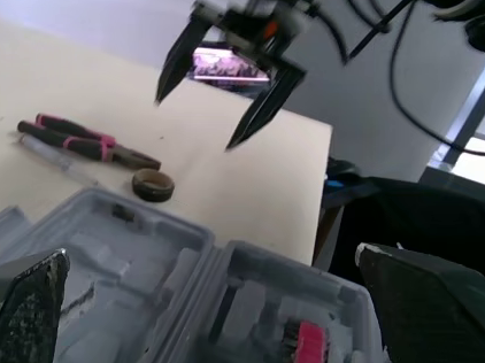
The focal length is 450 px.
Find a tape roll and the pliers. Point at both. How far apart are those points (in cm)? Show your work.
Tape roll: at (152, 185), depth ~ 40.3 cm
Pliers: at (58, 131), depth ~ 46.4 cm
Gap across the image ~ 11.9 cm
Depth gap = 46.4 - 40.3 = 6.1 cm
Distance = sqrt(gap across the image**2 + depth gap**2) = sqrt(11.9**2 + 6.1**2) = 13.4 cm
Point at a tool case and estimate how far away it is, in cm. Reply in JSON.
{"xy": [190, 337], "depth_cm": 24.9}
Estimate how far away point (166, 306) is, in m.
0.277
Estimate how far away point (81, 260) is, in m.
0.292
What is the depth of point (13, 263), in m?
0.085
